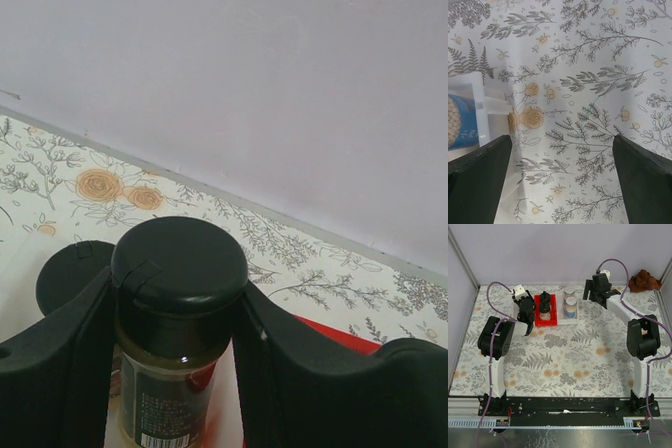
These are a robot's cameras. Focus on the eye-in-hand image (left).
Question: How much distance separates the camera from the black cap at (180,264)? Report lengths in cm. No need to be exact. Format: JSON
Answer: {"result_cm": 12}

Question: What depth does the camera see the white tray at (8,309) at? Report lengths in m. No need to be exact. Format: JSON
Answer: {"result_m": 0.24}

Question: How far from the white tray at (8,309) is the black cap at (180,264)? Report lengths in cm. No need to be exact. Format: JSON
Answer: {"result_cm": 18}

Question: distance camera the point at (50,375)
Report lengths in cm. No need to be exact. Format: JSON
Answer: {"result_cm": 7}

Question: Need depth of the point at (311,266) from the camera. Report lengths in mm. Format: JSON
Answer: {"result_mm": 346}

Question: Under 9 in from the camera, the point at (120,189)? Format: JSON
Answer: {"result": false}

